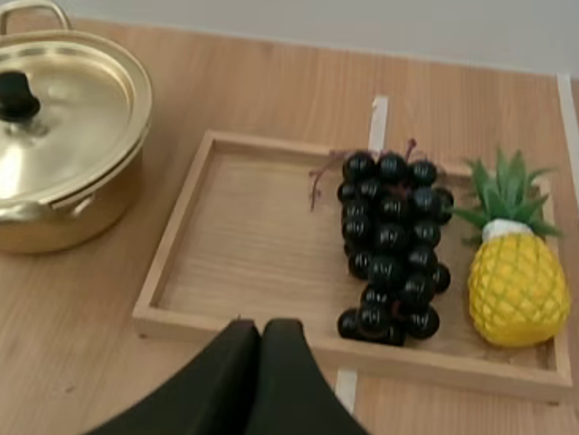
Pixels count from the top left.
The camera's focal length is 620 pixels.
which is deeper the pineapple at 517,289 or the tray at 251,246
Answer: It's the tray.
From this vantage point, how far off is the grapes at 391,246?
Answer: It's 36.8 cm away.
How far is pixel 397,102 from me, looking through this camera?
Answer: That's 52.3 cm.
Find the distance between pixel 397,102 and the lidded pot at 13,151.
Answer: Roughly 30.1 cm in a straight line.
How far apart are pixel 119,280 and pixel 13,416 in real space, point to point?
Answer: It comes to 10.0 cm.
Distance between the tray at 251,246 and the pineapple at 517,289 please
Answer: Approximately 17.7 cm.
